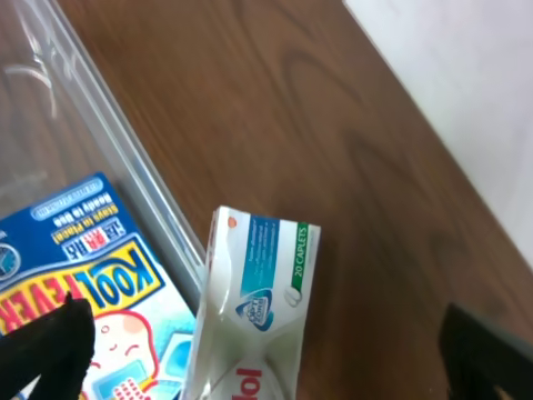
<question>How much should the hand move in the plane perpendicular to the gripper's axis to point right at the container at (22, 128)?</question>
<answer>7 inches left and 0 inches up</answer>
<question>I need the approach-axis distance from the fingertips to the container.</question>
<answer>7 inches</answer>
